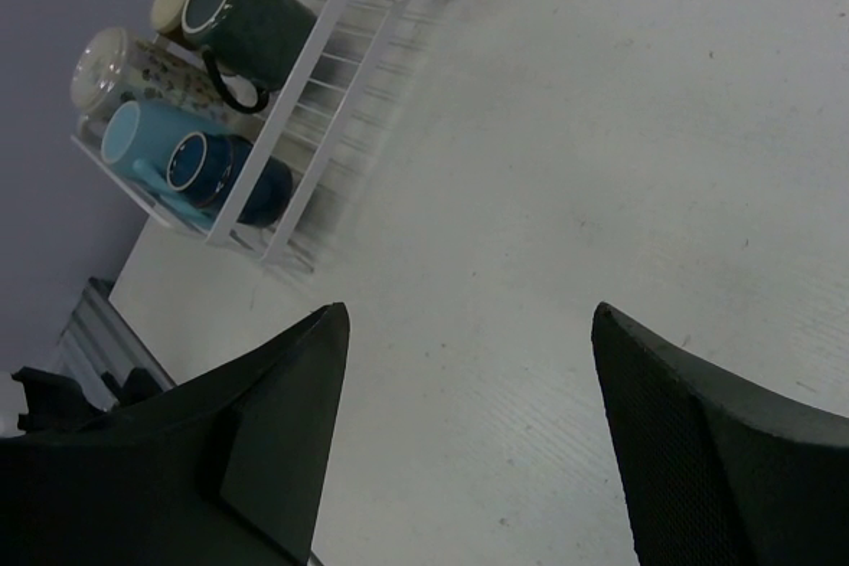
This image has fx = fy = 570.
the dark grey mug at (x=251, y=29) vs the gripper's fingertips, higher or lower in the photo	higher
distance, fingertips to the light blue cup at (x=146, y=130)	41.6 centimetres
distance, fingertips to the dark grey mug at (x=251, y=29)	42.6 centimetres
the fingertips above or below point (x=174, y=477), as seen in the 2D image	above
